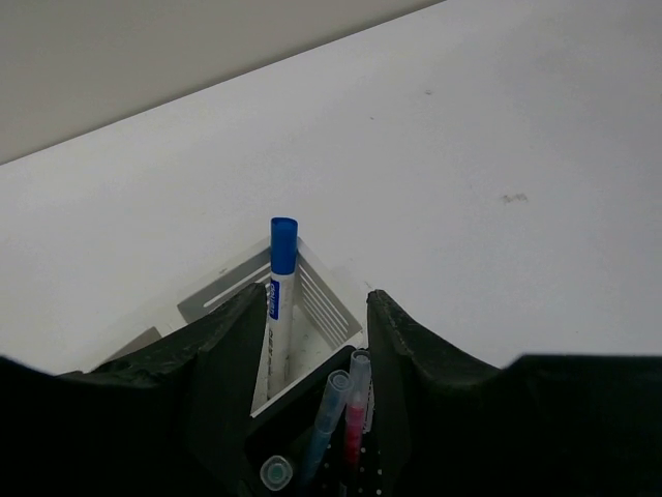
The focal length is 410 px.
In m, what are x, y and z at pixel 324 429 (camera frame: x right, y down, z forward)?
(-0.004, 0.095, 0.218)

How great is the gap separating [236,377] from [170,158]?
0.364m

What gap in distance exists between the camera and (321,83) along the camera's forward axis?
1.577ft

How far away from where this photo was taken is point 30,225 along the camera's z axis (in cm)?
37.4

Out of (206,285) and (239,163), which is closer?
(206,285)

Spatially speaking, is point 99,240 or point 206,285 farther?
point 99,240

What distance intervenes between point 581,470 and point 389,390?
0.219 feet

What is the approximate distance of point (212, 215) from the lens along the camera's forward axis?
1.255ft

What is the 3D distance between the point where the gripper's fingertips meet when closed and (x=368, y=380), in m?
0.081

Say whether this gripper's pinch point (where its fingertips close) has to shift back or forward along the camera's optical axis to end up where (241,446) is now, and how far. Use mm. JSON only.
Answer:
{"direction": "back", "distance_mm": 34}

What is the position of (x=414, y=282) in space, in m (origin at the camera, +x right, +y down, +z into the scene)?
(0.071, 0.026, 0.350)

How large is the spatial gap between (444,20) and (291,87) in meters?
0.249

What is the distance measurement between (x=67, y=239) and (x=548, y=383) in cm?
42.3

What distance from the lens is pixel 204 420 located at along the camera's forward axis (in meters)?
0.083

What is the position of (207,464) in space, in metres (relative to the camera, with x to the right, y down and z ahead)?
(-0.026, 0.045, 0.085)

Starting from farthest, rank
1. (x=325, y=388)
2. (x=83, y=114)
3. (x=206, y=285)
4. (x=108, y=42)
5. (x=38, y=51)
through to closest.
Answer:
1. (x=83, y=114)
2. (x=108, y=42)
3. (x=38, y=51)
4. (x=206, y=285)
5. (x=325, y=388)

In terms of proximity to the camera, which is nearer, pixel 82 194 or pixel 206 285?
pixel 206 285

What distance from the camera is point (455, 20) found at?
554 millimetres

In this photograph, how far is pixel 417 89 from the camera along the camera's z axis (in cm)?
47.8

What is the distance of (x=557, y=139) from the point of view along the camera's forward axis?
439 mm

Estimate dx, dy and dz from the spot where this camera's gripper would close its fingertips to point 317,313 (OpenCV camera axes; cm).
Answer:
(-0.4, 2.6, 13.5)

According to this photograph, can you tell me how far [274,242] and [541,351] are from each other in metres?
0.232

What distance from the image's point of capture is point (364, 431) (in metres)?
0.229

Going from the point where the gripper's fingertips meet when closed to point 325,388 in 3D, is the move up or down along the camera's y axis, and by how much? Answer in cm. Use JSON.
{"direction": "down", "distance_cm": 5.3}

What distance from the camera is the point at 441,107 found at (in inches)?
18.22

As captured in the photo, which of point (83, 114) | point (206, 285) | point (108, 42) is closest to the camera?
point (206, 285)

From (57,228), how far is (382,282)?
0.303 m
